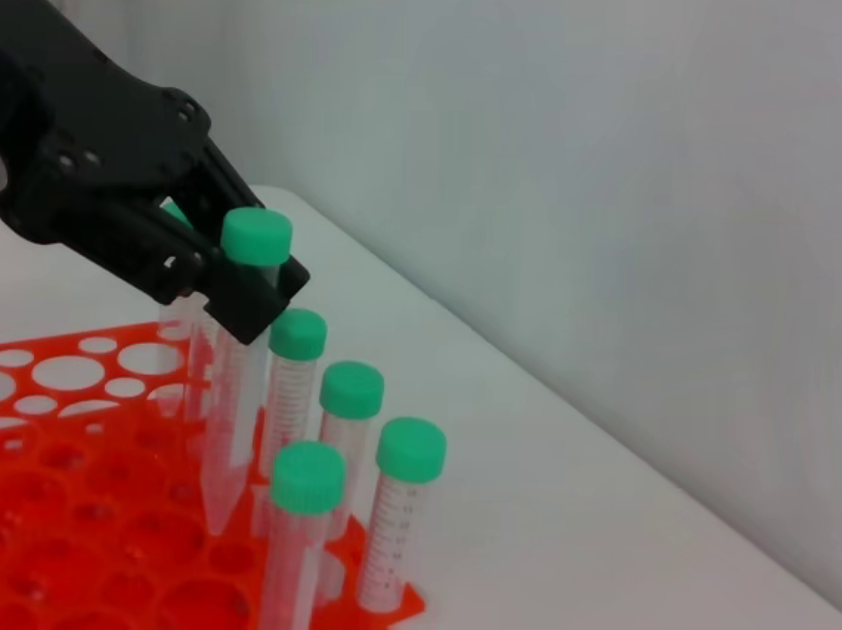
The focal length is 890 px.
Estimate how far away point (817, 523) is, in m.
0.42
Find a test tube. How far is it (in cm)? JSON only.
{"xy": [411, 453], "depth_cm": 28.5}
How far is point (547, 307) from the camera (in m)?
0.53
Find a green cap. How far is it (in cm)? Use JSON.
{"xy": [309, 468], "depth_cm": 25.8}
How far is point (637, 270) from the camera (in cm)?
47.2
